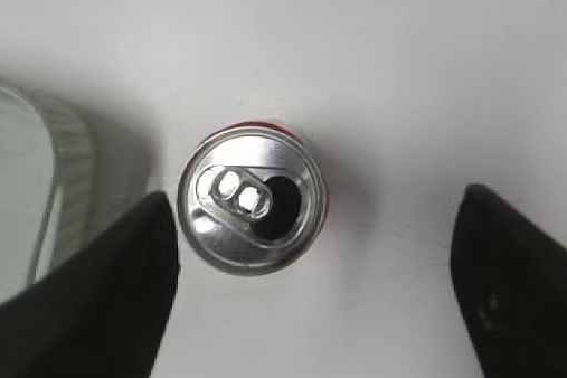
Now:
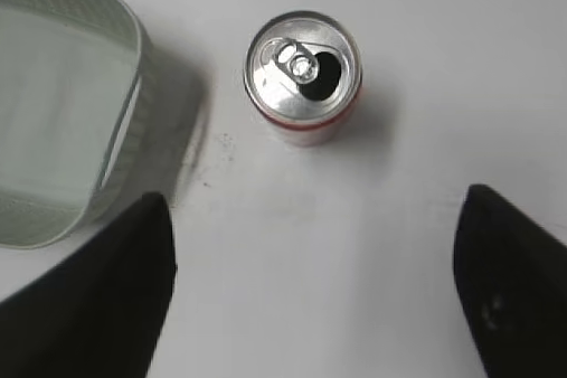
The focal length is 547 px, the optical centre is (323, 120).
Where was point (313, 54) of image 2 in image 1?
[262, 181]
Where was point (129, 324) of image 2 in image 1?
on the gripper
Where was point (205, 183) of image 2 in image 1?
hidden
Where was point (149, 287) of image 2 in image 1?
on the gripper
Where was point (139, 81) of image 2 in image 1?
[61, 188]
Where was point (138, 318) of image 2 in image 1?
on the gripper
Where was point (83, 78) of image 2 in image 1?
[7, 157]
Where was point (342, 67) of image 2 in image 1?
[301, 192]
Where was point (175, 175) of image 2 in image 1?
hidden
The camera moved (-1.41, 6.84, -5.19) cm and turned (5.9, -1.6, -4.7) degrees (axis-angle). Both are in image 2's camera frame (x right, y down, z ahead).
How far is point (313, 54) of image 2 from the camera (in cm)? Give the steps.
Match in image 1: (262, 181)
Lens distortion: small
Without the rotation = (262, 181) rotated by (-5.9, 1.6, 4.7) degrees = (269, 234)
Shift in y = 234 − 54 = 180 px
Pixels from centre = 234 − 120 = 114 px
Depth = (focal length × move down − pixels from centre × move ahead) ÷ shift = (547 × 6.84 − 114 × (-5.19)) ÷ 180 = (3741.48 − (-591.66)) ÷ 180 = 4333.14 ÷ 180 = 24.1 cm
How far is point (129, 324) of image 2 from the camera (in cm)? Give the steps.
Match in image 1: it moves with the camera, so can't triangulate
Estimated depth ≈ 9.4 cm
